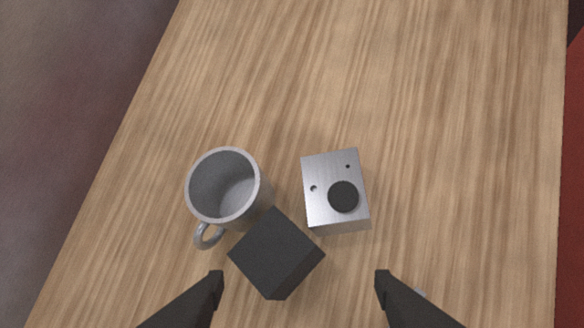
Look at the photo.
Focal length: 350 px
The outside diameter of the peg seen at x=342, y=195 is 3 cm.
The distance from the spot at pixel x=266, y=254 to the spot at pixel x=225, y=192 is 13 cm.
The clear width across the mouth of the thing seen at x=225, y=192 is 7 cm.
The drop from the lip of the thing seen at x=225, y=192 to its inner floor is 7 cm.
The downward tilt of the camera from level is 64 degrees.
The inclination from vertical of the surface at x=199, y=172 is 3 degrees.
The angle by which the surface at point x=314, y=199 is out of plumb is 90 degrees.
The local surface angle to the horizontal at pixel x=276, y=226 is 0 degrees.
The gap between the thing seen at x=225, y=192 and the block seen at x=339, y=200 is 4 cm.
